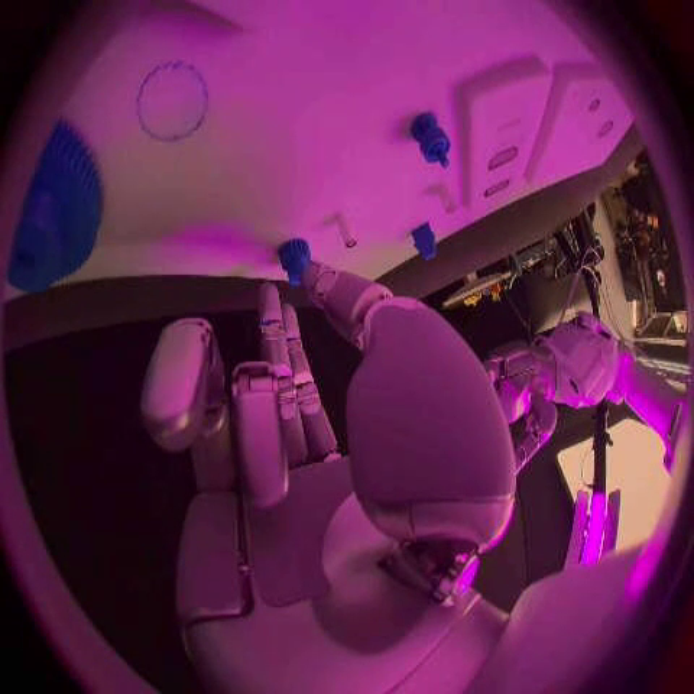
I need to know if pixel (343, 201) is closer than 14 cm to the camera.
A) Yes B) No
A
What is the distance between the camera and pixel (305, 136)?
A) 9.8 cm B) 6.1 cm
B
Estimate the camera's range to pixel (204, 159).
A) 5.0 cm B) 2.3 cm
A
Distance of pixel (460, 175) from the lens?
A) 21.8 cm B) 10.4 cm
B
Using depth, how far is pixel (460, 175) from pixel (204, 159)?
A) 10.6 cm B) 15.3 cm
B
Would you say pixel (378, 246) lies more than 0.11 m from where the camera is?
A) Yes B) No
A
